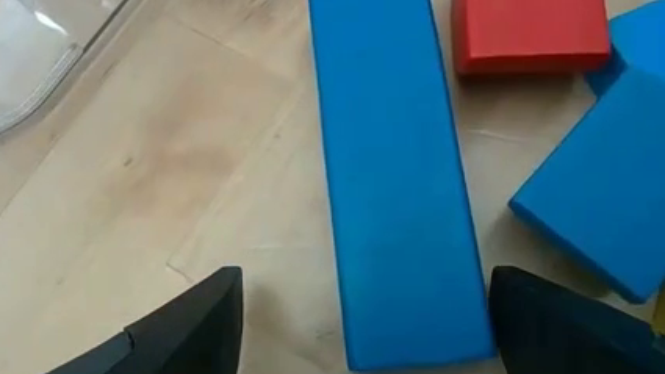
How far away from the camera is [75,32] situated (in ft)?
0.47

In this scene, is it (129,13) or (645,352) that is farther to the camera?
(129,13)

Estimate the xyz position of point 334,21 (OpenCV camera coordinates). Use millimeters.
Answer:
(0, -39, 120)

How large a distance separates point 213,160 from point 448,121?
0.06 meters

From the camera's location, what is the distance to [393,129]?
11.0 cm

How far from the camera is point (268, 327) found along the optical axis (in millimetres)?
115

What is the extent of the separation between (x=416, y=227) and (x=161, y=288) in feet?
0.20

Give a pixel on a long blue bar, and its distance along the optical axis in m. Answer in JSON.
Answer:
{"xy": [393, 157], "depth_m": 0.108}

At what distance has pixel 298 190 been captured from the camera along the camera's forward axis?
0.12 metres

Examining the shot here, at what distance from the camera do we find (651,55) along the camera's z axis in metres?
0.11

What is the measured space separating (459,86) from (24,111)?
0.12 meters

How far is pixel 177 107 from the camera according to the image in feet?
0.44

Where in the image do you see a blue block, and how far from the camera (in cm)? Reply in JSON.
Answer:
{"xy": [631, 179], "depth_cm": 9.7}

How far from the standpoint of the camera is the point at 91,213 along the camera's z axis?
12.7 centimetres

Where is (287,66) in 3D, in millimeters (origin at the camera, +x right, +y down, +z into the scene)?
(-12, -32, 137)

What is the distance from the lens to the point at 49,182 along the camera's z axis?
13.0 cm

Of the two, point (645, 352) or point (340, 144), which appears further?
point (340, 144)

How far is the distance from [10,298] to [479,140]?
0.12m
